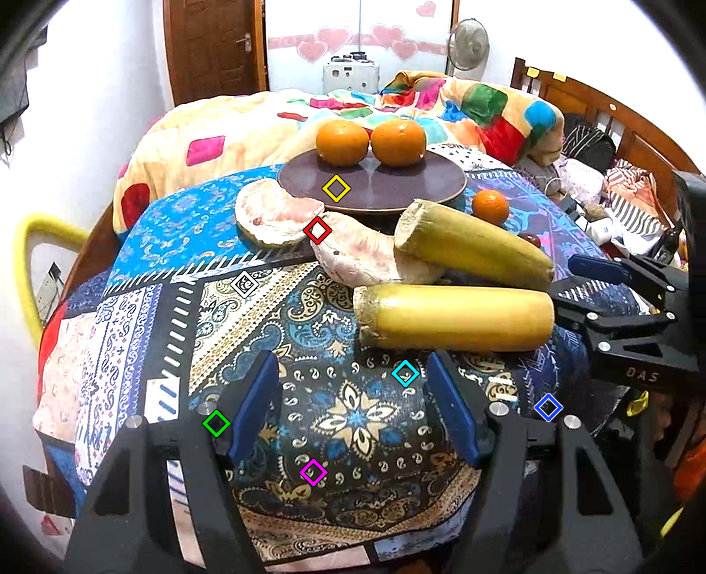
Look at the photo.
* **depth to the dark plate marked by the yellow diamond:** 259 mm
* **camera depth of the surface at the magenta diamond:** 101 mm
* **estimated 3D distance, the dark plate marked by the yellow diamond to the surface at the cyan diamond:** 195 mm
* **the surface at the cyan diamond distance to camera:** 133 mm
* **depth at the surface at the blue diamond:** 123 mm
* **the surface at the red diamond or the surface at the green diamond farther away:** the surface at the red diamond
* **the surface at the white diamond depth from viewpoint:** 179 mm
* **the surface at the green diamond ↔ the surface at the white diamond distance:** 127 mm
